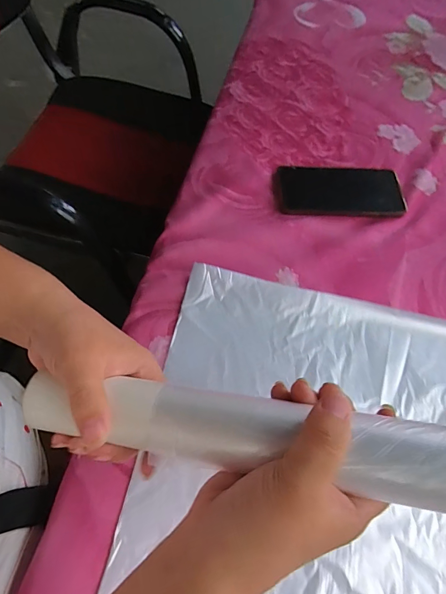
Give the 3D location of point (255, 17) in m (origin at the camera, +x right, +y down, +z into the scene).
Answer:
(0.058, -0.493, 0.629)

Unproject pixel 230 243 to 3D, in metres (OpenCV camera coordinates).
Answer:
(0.010, -0.064, 0.430)

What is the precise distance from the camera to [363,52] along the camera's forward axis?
1.941ft

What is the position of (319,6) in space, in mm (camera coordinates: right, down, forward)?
(174, -523, 642)

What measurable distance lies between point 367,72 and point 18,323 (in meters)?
0.625

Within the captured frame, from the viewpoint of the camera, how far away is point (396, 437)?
6.81 inches

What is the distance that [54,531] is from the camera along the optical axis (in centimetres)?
29.9

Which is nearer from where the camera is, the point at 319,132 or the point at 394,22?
the point at 319,132

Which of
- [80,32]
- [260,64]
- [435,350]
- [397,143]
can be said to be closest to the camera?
[435,350]

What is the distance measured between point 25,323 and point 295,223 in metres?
0.321

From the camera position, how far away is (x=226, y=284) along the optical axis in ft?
1.280

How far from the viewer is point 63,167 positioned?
801 millimetres

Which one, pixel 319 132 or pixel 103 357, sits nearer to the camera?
pixel 103 357

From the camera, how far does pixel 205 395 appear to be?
0.203 meters

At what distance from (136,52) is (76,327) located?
146.5 cm

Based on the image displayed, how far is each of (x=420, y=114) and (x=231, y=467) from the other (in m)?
0.591

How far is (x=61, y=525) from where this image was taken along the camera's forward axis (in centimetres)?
30.1

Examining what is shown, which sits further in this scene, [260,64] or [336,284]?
[260,64]

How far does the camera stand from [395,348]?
0.375 meters

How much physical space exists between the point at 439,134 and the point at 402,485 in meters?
0.535

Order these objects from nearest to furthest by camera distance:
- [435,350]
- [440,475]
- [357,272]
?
[440,475], [435,350], [357,272]

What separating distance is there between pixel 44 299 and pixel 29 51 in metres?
1.423

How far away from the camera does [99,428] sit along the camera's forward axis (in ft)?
0.611
